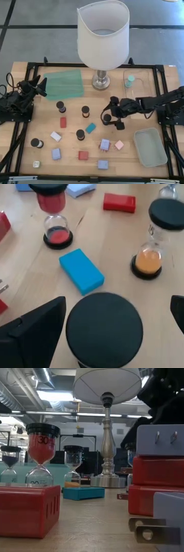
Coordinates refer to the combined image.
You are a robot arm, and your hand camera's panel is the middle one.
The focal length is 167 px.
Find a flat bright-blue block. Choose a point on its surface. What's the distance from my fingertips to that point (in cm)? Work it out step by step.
Where the fingertips would meet: at (121, 303), depth: about 10.9 cm
Flat bright-blue block: at (81, 271), depth: about 22.0 cm
Forward = object depth - fingertip depth = 22.0 - 10.9 = 11.1 cm
Right of the fingertips: about -4.2 cm
Down from the fingertips: about -2.4 cm
Total distance = sqrt(forward^2 + right^2 + down^2) = sqrt(11.1^2 + (-4.2)^2 + (-2.4)^2) = 12.1 cm
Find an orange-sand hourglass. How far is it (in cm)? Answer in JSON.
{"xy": [148, 262], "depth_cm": 22.7}
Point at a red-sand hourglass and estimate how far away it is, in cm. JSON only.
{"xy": [57, 231], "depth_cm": 25.1}
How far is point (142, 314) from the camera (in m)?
0.209
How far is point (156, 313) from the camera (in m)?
0.211
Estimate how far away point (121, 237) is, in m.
0.284
